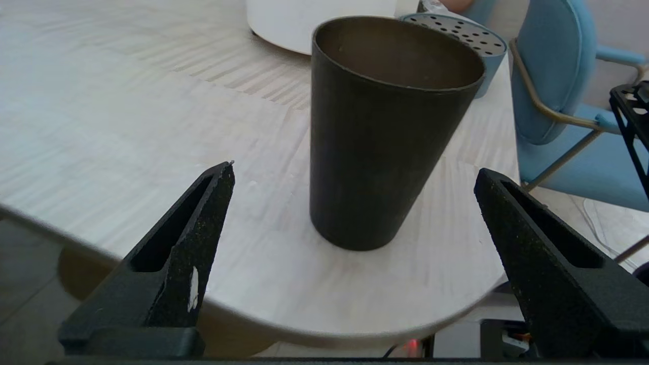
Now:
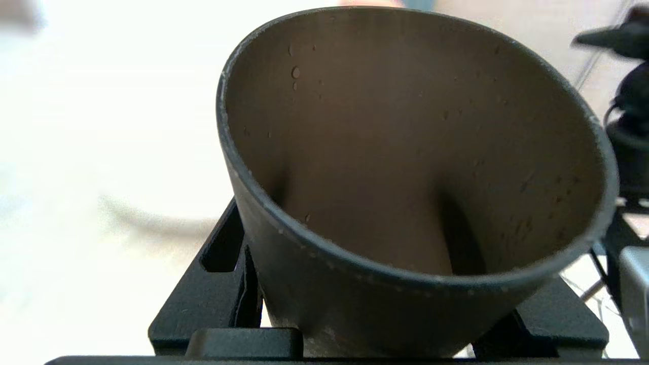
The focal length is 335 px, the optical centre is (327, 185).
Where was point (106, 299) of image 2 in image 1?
[251, 105]
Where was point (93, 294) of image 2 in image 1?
[242, 102]
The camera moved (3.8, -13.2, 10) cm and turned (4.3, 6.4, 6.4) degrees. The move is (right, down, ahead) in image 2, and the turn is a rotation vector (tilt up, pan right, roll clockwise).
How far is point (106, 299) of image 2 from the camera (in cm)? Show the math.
Same point in image 1: (251, 105)
Lens distortion: small
Corrected for the turn = (251, 105) rotated by (-4.3, -6.4, -6.4) degrees = (205, 140)
Parallax in y = 140 − 299 = -159 px
Pixels from centre = 140 − 185 = -45 px
Depth = (focal length × move down − pixels from centre × move ahead) / parallax = (335 × (-13.2) − (-45) × 10) / (-159) = (-4422 − (-450)) / (-159) = -3972 / (-159) = 25.0 cm
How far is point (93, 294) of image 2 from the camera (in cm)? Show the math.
Same point in image 1: (242, 102)
Lens distortion: small
Corrected for the turn = (242, 102) rotated by (-4.3, -6.4, -6.4) degrees = (195, 138)
Parallax in y = 138 − 294 = -156 px
Pixels from centre = 138 − 185 = -47 px
Depth = (focal length × move down − pixels from centre × move ahead) / parallax = (335 × (-13.2) − (-47) × 10) / (-156) = (-4422 − (-470)) / (-156) = -3952 / (-156) = 25.3 cm
